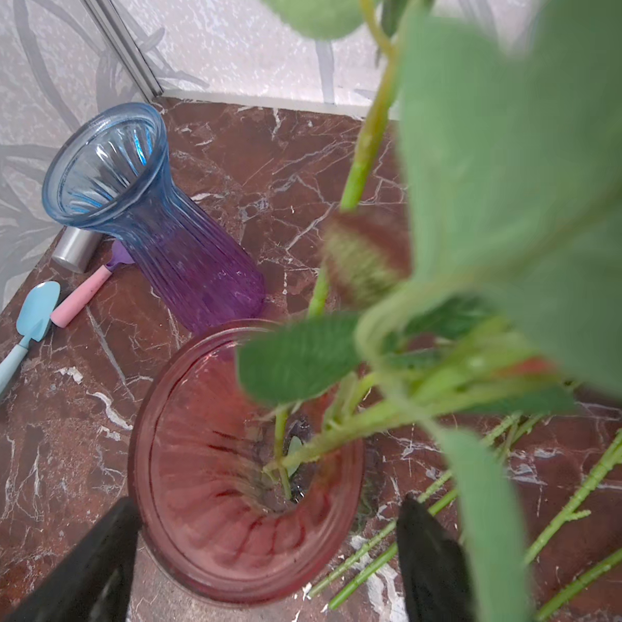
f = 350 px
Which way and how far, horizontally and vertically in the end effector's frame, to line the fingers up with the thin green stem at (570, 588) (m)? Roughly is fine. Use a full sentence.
To line the gripper up with the thin green stem at (570, 588) in its own frame, it should move 0.21 m to the right and 0.18 m down.

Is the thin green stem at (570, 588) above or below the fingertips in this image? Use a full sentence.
The thin green stem at (570, 588) appears below the fingertips in the image.

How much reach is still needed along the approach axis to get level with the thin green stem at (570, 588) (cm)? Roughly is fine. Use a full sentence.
Along the tool axis, the thin green stem at (570, 588) sits beyond the tool tip by 8 cm.

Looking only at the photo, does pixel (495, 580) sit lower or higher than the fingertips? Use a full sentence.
In the photo, pixel (495, 580) appears lower than the fingertips.

